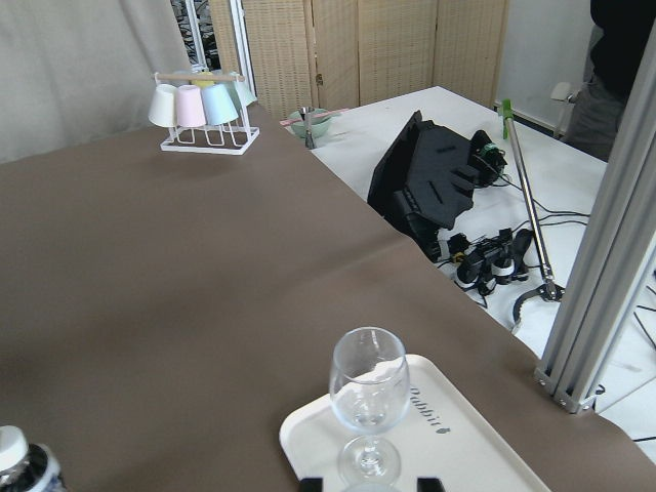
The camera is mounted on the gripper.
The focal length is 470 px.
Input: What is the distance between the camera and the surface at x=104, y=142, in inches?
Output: 51.0 in.
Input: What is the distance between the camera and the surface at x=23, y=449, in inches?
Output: 14.2 in.
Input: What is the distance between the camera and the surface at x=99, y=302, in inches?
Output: 31.0 in.
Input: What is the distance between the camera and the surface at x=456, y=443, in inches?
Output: 21.8 in.
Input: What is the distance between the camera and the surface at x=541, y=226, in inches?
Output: 41.3 in.
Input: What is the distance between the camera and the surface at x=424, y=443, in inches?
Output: 21.9 in.
